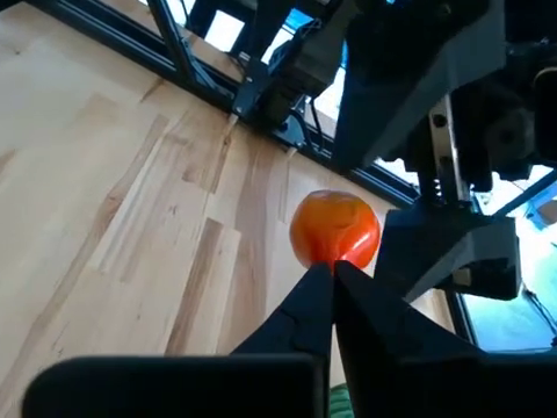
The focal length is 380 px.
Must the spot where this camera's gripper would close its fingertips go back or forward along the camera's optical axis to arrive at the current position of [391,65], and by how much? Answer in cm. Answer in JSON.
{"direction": "forward", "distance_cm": 2.4}

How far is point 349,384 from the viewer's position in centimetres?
8.3

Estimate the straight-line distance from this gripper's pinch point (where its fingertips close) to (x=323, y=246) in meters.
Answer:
0.011

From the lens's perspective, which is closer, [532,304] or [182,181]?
[182,181]

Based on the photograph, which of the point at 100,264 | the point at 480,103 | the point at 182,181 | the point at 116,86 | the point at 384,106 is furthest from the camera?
the point at 116,86

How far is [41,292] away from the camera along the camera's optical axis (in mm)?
305

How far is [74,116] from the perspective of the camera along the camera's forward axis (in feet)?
1.421

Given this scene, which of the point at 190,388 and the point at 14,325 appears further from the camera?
the point at 14,325

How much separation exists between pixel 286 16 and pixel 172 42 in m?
0.360

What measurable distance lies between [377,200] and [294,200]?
0.204 meters

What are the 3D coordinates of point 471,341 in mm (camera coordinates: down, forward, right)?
(193, 527, 281)

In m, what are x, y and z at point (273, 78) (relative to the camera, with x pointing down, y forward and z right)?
(-0.197, 0.569, -0.007)

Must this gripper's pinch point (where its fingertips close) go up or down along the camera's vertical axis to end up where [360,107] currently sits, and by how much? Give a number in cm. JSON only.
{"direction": "up", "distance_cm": 5.2}

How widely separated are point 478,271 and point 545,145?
70 mm

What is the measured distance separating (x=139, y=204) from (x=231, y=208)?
11.0cm

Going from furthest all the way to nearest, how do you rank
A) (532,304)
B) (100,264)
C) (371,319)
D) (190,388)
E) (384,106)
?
(532,304) > (100,264) > (384,106) > (371,319) > (190,388)

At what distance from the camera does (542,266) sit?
3.198 metres

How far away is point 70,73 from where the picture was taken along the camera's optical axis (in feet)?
1.547

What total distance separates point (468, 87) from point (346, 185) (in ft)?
1.626

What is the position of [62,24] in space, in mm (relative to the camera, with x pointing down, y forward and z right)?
(-248, 521, -291)

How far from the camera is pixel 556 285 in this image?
3.112m

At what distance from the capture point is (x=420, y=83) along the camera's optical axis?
11.6 centimetres

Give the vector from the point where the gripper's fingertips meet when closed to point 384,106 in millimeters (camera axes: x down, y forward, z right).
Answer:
(-51, 8, 16)

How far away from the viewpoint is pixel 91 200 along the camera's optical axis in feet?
1.239

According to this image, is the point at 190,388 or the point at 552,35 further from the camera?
the point at 552,35

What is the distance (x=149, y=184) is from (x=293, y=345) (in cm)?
40.0

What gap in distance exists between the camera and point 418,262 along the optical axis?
143 mm
